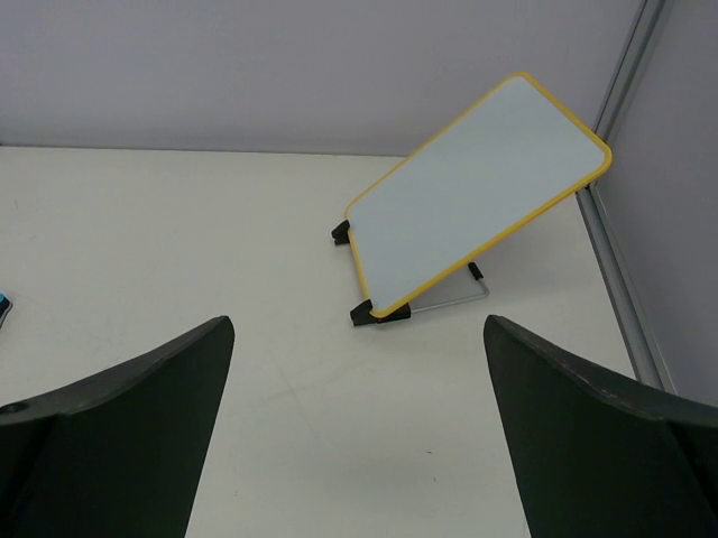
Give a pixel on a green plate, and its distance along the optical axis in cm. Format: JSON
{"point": null, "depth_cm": null}

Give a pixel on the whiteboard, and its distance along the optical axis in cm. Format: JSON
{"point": [477, 191], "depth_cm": 48}

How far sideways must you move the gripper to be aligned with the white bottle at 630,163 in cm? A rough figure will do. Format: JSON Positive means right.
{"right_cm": null}

